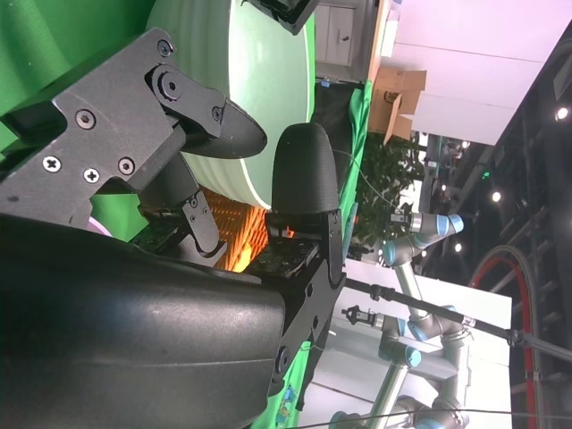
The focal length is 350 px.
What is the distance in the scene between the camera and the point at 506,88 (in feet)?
7.990

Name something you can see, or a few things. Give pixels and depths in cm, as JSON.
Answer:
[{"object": "basket", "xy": [240, 222], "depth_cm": 31.2}, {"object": "bowl", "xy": [260, 90], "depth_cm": 35.2}]

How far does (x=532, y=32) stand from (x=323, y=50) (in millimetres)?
1295

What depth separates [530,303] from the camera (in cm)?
390.7

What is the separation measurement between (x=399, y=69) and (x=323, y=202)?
2689 mm

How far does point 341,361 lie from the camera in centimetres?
192.9

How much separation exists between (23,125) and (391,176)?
453.1cm

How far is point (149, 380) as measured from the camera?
0.231ft

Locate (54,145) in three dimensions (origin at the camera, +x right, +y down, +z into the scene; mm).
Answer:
(-56, -16, 81)

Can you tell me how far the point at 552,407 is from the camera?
10.965 feet

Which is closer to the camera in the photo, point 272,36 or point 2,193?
point 2,193

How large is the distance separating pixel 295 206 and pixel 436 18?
2.565 metres

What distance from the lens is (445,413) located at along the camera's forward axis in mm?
1532

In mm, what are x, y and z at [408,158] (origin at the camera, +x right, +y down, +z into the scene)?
(1485, -692, 4367)

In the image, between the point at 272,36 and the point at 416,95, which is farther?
the point at 416,95

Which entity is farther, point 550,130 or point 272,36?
point 550,130

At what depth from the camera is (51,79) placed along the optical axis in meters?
0.194

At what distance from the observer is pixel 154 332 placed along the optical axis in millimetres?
71
